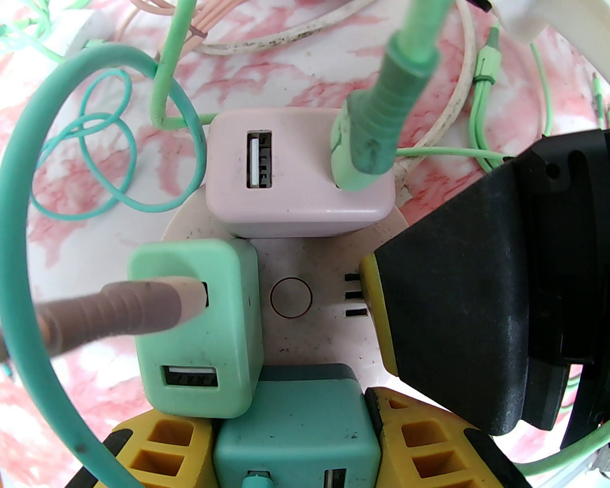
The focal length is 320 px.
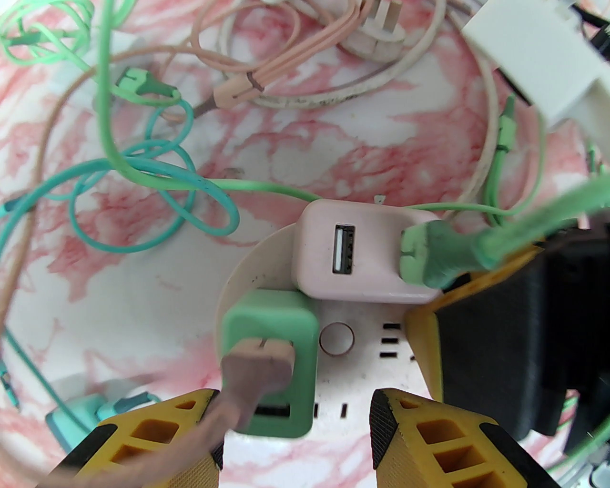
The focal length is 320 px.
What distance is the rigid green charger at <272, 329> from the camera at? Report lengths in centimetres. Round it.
8
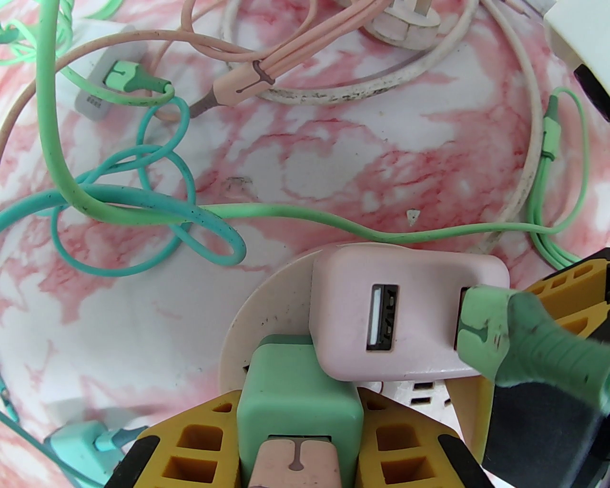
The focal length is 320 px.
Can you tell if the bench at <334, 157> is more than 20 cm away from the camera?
No
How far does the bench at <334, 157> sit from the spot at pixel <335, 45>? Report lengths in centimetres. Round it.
6
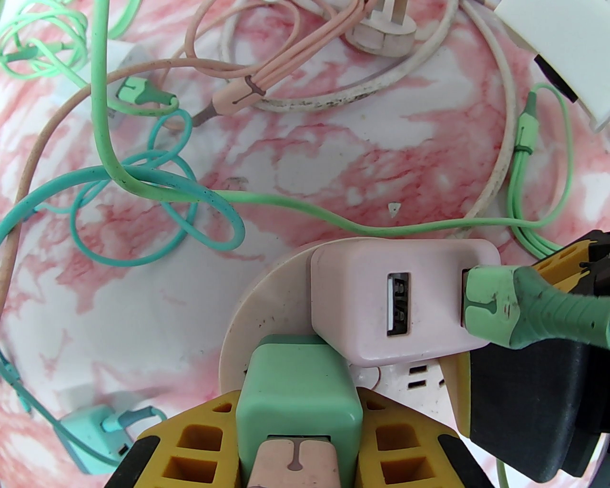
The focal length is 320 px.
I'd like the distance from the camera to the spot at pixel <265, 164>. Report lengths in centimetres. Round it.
15
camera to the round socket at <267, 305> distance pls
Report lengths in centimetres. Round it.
10
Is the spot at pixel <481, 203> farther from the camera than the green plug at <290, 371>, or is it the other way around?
spot at pixel <481, 203>
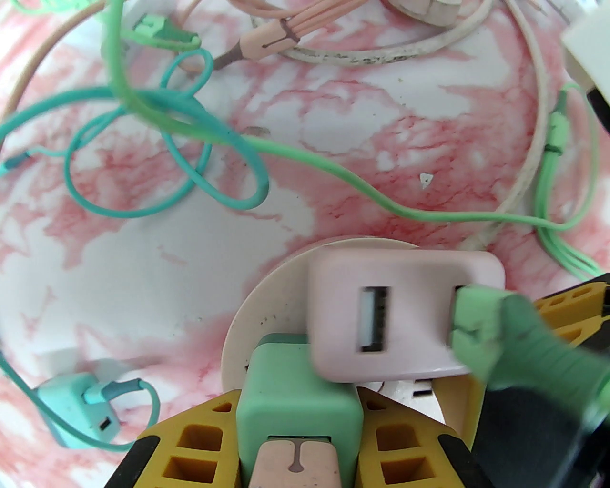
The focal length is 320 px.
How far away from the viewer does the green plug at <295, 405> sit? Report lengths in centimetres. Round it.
6
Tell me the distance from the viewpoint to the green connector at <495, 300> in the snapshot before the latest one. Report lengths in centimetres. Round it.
5
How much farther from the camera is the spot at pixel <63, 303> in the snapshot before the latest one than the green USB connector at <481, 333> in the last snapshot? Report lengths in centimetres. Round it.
11
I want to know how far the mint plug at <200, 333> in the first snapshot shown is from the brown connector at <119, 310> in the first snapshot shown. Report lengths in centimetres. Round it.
2
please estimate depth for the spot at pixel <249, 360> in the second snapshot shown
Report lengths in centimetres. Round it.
7
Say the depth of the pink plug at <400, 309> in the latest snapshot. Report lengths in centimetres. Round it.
6
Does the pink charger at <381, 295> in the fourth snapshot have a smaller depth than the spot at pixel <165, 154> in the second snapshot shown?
Yes
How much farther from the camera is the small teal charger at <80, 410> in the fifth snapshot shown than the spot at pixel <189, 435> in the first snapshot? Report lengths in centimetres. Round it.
5
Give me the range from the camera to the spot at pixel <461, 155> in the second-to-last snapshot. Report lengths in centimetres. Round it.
14
